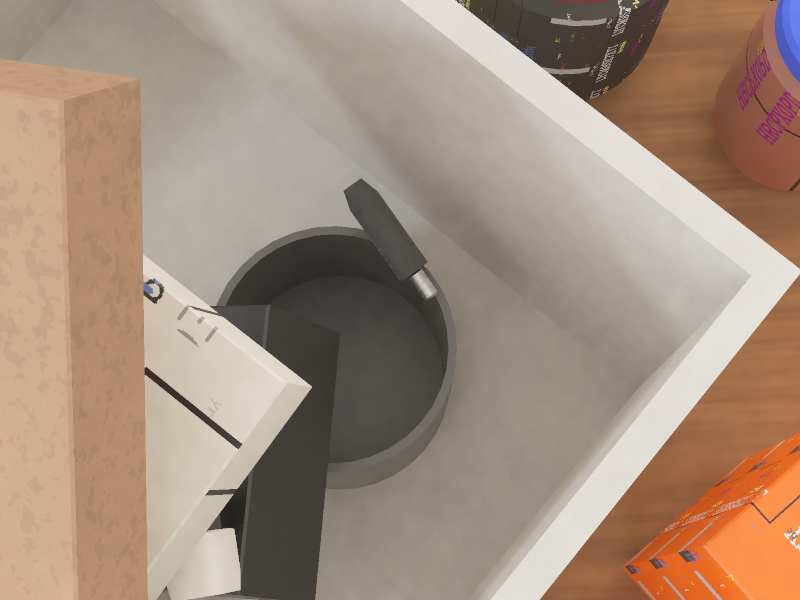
I'm trying to tell which is farther from the camera, the spot at pixel column 129, row 60 or the plug seen at column 388, row 236.
the spot at pixel column 129, row 60
Work out how far the spot at pixel column 427, row 474 is from the plug seen at column 388, row 236. In mm, please.
118mm
What is the depth value of the spot at pixel column 493, row 262? In mm, please.
646mm
